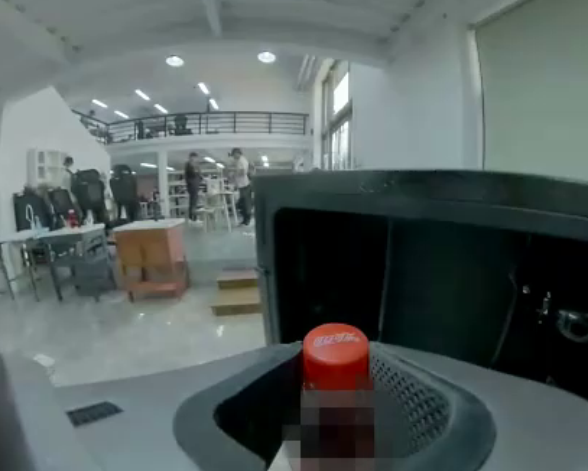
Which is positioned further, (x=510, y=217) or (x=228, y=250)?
(x=228, y=250)

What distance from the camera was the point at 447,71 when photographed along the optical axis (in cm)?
126.3

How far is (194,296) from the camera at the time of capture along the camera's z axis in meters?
2.216

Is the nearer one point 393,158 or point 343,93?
point 393,158

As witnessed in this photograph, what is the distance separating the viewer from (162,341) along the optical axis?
147.8 centimetres

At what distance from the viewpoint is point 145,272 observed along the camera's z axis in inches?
88.90

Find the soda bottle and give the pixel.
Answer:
(334, 432)

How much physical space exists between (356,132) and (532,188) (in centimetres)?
371.0

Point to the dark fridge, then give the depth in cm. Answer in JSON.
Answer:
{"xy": [454, 292], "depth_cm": 37.0}

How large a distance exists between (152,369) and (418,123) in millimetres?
2915

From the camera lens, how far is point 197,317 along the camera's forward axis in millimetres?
1841

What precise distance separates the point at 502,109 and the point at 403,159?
1.113 m

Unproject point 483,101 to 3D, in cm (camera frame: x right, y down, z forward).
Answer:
(142.2, -108.3, 114.1)

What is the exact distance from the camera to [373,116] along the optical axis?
2.636m

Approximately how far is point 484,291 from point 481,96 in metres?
1.826

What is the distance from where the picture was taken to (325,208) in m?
0.189

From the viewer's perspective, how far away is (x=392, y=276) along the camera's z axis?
0.472 metres

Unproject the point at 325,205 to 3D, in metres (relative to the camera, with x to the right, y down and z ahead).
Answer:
(0.027, -0.026, 0.189)

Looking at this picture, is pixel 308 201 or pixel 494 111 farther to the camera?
pixel 494 111
